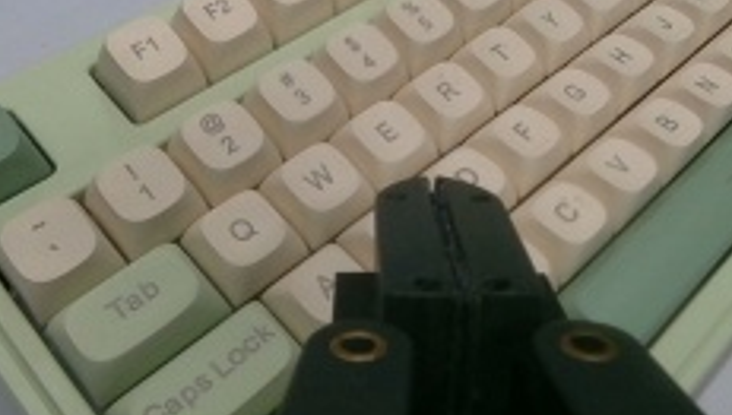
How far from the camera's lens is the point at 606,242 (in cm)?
14.2

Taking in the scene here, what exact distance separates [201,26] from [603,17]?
10.1 centimetres

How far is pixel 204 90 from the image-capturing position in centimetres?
15.2

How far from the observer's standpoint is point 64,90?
0.482 ft

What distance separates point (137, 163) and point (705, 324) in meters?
0.12

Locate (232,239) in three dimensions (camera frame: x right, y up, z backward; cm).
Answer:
(-2.5, -0.6, -12.8)

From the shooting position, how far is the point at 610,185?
5.70 inches

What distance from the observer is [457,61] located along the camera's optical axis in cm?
16.3

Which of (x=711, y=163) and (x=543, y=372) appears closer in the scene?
(x=543, y=372)

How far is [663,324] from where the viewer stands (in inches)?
5.32

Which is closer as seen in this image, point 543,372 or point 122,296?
point 543,372

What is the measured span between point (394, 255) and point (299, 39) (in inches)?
3.76

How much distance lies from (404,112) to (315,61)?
0.02 meters

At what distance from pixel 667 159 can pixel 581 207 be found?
27 millimetres

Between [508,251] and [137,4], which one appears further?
[137,4]

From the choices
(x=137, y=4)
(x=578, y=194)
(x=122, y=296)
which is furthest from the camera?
(x=137, y=4)

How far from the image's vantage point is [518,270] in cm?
7.9

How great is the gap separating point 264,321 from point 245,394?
13mm

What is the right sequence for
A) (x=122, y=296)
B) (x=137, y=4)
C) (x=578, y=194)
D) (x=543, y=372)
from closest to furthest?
(x=543, y=372)
(x=122, y=296)
(x=578, y=194)
(x=137, y=4)

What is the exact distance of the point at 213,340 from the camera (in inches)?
4.68

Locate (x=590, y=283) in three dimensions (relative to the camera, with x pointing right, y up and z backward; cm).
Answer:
(4.4, -1.5, -13.4)

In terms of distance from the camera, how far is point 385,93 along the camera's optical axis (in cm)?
15.5

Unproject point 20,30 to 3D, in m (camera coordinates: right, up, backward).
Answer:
(-0.101, 0.052, -0.198)
